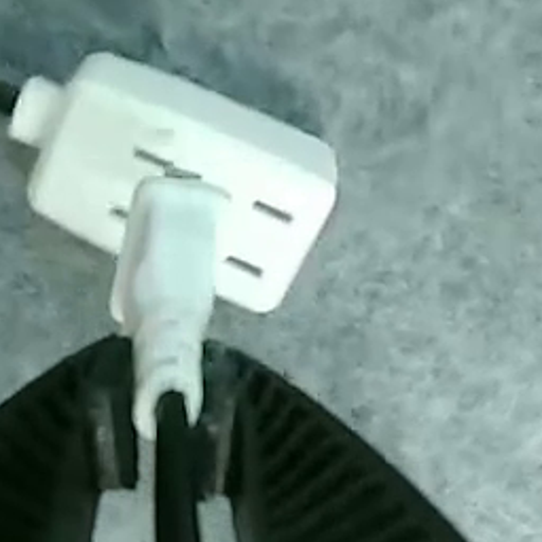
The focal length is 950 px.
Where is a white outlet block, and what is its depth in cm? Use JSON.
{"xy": [248, 183], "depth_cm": 15.9}
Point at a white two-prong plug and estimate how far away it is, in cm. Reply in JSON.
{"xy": [170, 263], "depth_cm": 13.0}
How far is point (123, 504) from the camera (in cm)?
21.4
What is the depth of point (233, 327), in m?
0.195
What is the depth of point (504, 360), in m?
0.198
